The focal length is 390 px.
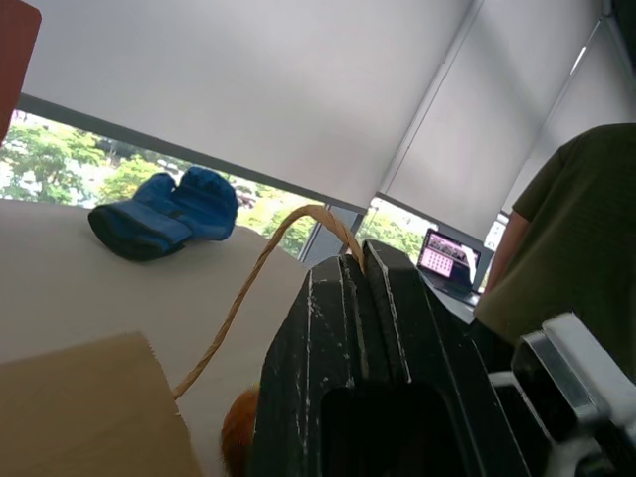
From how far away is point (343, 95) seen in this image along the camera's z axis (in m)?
1.151

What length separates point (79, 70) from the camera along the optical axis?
0.628m

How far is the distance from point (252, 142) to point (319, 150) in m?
0.263

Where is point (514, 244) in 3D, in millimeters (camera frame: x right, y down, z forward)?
(473, 14, 957)

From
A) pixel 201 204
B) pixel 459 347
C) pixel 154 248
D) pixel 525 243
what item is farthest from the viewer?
pixel 525 243

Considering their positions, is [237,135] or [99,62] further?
[237,135]

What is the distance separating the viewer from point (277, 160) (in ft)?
3.523

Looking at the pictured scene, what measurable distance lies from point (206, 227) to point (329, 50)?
0.667 meters

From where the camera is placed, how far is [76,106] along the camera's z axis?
65.0 cm

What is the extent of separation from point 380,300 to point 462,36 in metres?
1.692

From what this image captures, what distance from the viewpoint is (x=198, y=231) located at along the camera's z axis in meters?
0.574

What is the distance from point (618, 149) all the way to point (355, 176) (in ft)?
2.476

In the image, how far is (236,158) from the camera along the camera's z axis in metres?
0.965

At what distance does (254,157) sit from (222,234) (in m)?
0.408

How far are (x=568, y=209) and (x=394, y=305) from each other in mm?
997

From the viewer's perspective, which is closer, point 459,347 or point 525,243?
point 459,347

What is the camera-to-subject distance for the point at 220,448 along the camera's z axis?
0.889 feet

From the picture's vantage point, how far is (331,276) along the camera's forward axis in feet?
0.256

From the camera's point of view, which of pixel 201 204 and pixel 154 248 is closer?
pixel 154 248

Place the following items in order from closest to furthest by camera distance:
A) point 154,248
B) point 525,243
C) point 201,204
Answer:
1. point 154,248
2. point 201,204
3. point 525,243

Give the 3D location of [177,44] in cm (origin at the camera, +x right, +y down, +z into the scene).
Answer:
(-26.7, -36.6, 73.3)

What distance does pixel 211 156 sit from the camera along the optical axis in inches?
35.85

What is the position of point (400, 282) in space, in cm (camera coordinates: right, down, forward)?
(1.5, 0.8, 7.3)
